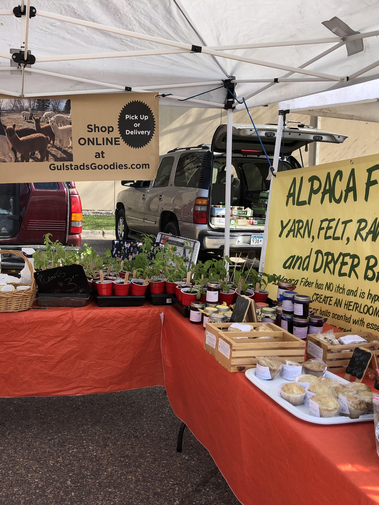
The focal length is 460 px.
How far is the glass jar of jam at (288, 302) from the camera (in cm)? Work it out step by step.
Opposite edges: (290, 290), (286, 313)
True size ≈ 12.0 cm
Size in the image = sqrt((290 - 286)^2 + (313 - 290)^2) = 23 px
Distance from the camera = focal length * true size / size in the image = 460 * 12.0 / 23 = 240.0 cm
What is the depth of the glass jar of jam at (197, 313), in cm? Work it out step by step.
Opposite edges: (197, 301), (197, 323)
True size ≈ 13.0 cm
Size in the image = 323 - 301 = 22 px
Distance from the camera = focal length * true size / size in the image = 460 * 13.0 / 22 = 271.8 cm
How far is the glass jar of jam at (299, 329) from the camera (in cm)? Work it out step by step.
Opposite edges: (300, 316), (300, 338)
True size ≈ 10.9 cm
Size in the image = 338 - 316 = 22 px
Distance from the camera = focal length * true size / size in the image = 460 * 10.9 / 22 = 227.9 cm
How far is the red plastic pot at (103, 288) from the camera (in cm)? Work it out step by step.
Opposite edges: (93, 285), (113, 285)
True size ≈ 12.3 cm
Size in the image = 113 - 93 = 20 px
Distance from the camera = focal length * true size / size in the image = 460 * 12.3 / 20 = 282.9 cm
